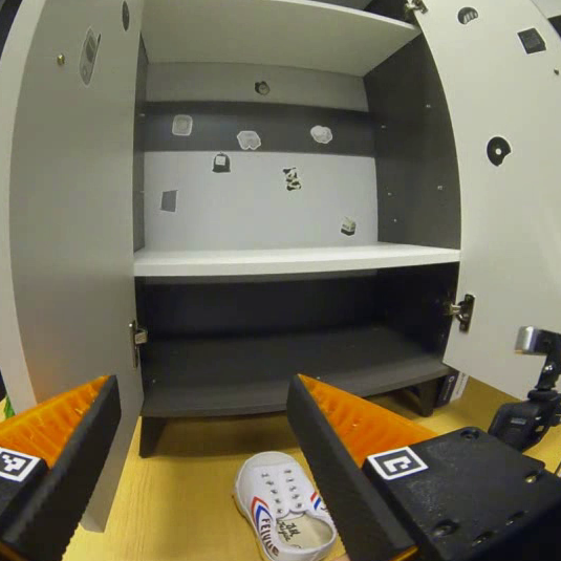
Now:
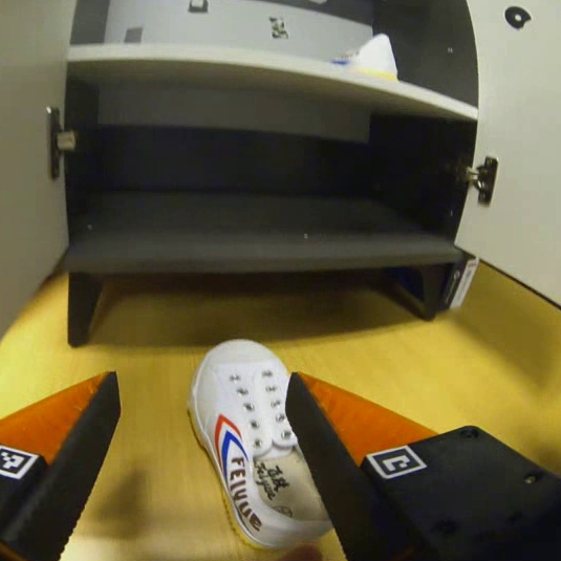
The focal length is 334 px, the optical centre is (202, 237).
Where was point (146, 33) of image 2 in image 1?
[179, 196]
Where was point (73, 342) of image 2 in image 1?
[143, 454]
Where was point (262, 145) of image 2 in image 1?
[285, 288]
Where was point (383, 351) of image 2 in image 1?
hidden
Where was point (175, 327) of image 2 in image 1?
[222, 443]
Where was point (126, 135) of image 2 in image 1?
[171, 289]
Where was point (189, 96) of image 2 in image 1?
hidden
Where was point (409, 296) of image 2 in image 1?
[412, 396]
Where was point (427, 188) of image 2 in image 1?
[423, 314]
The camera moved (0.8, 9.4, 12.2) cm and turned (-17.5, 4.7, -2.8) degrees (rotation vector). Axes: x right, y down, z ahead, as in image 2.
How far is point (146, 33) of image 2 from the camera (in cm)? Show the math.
In image 1: (179, 196)
Lens distortion: too large to triangulate
Depth ≈ 43.3 cm
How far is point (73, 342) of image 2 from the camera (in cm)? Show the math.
In image 1: (143, 454)
Lens distortion: too large to triangulate
Depth ≈ 31.7 cm
